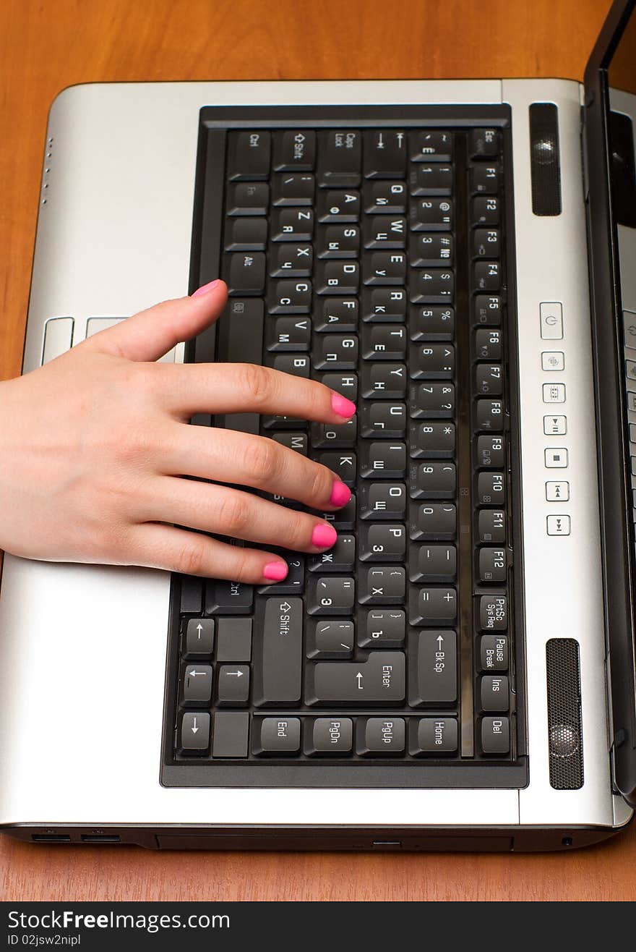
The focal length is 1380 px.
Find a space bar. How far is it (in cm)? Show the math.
Position in the image: (241, 350)
Edge pixels: (238, 430), (243, 298)
Span in the image = √((243 − 238)² + (430 − 298)²) = 132 px
Real span ≈ 6.6 cm
Distance from the camera = focal length × real span ÷ span in the image = 1380 × 6.6 ÷ 132 = 69.0 cm
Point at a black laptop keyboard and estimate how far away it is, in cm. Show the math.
Position in the image: (407, 456)
Edge pixels: (361, 775), (379, 128)
Span in the image = √((379 − 361)² + (775 − 128)²) = 647 px
Real span ≈ 31.3 cm
Distance from the camera = focal length × real span ÷ span in the image = 1380 × 31.3 ÷ 647 = 66.8 cm
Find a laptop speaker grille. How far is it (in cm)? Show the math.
Position in the image: (565, 714)
Edge pixels: (561, 638), (566, 788)
Span in the image = √((566 − 561)² + (788 − 638)²) = 150 px
Real span ≈ 6.9 cm
Distance from the camera = focal length × real span ÷ span in the image = 1380 × 6.9 ÷ 150 = 63.5 cm
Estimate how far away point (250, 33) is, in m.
0.776
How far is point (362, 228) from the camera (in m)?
0.706
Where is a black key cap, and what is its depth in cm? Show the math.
Position in the image: (279, 653)
Edge pixels: (274, 704), (284, 596)
Span in the image = √((284 − 274)² + (704 − 596)²) = 108 px
Real span ≈ 5.0 cm
Distance from the camera = focal length × real span ÷ span in the image = 1380 × 5.0 ÷ 108 = 63.9 cm
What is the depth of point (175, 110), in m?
0.737
